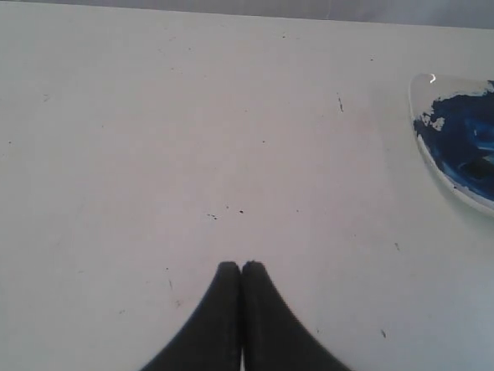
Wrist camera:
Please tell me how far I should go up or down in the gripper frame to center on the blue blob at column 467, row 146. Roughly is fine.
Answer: down 3 cm
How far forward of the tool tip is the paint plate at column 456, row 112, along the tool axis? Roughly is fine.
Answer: 33 cm
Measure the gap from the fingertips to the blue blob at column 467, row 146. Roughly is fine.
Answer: 35 cm
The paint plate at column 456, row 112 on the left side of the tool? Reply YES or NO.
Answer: NO
